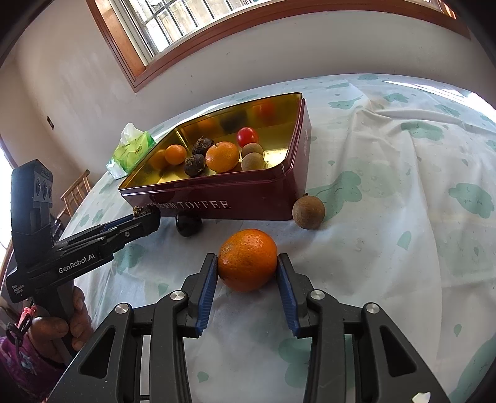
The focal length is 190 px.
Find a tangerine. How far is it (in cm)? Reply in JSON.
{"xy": [248, 255], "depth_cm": 10.3}
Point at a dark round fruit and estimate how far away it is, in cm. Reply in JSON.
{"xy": [188, 225], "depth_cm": 16.8}
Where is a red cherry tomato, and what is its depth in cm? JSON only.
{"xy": [247, 135], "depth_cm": 22.9}
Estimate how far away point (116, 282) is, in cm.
17.5
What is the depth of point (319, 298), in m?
0.07
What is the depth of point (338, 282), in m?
0.10
